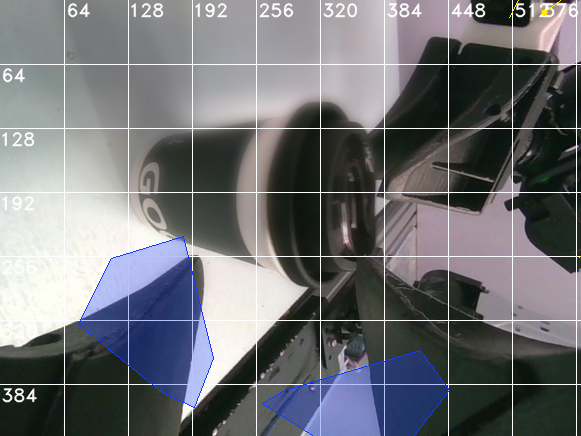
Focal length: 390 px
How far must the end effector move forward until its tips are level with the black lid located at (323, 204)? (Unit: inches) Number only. 1
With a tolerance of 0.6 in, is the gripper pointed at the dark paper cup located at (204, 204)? no
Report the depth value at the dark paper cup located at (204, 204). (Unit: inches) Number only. 7
